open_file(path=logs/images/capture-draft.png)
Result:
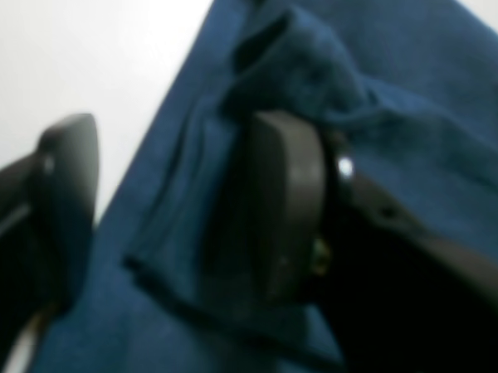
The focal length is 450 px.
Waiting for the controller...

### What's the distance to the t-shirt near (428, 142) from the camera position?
139 millimetres

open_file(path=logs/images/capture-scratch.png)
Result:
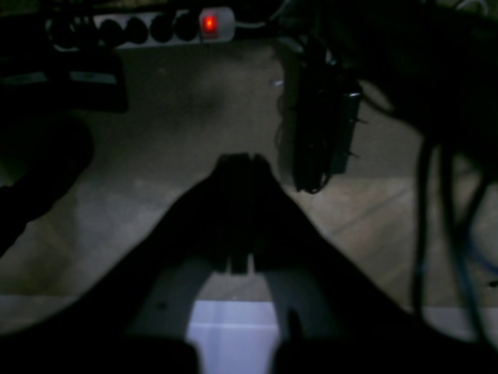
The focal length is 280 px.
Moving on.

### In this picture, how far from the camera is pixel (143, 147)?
705 millimetres

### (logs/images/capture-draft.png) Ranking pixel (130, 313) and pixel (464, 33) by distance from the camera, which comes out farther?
pixel (464, 33)

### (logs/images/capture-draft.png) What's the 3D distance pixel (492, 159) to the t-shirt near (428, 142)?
21 millimetres

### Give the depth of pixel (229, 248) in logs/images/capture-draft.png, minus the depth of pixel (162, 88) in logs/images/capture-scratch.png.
-502 millimetres

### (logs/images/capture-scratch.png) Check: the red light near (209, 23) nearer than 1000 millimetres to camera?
yes

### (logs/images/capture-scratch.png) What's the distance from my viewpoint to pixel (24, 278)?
1040 millimetres

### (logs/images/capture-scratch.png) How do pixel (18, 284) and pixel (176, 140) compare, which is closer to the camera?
pixel (176, 140)

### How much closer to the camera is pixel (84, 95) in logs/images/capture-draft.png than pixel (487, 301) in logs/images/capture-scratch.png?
974 millimetres

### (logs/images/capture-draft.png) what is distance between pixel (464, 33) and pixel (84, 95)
113 millimetres

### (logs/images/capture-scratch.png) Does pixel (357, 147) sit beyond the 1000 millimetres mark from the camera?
no

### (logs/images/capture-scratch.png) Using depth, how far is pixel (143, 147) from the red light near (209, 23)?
364 millimetres

